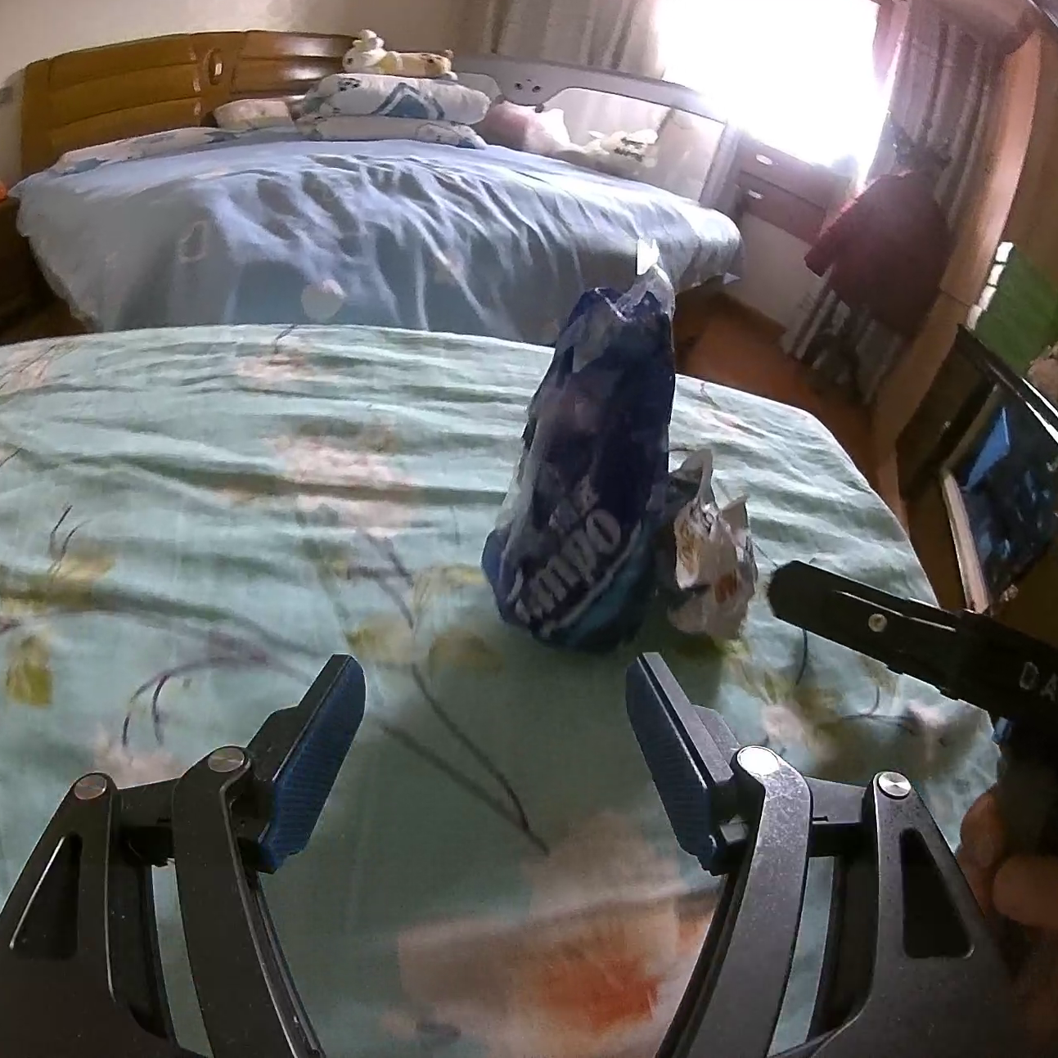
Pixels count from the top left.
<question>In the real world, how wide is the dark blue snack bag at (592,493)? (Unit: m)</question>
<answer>0.042</answer>
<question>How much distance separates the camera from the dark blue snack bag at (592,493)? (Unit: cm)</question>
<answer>13.0</answer>
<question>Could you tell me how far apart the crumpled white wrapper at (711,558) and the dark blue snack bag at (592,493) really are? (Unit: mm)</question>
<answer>48</answer>
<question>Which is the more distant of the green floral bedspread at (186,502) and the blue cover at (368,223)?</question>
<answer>blue cover</answer>
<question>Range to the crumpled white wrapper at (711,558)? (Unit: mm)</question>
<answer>146</answer>
